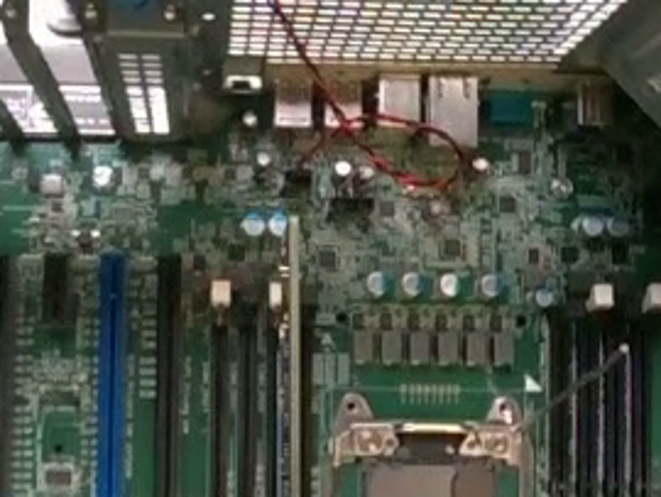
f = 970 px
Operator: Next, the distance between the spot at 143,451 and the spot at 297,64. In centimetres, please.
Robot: 14.6
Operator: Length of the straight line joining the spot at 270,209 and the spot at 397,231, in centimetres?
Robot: 4.8
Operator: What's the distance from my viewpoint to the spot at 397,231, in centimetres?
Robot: 36.6
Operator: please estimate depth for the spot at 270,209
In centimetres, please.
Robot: 36.0
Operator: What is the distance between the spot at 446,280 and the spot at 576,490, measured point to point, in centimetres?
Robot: 9.1
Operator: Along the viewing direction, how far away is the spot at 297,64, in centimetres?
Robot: 33.3
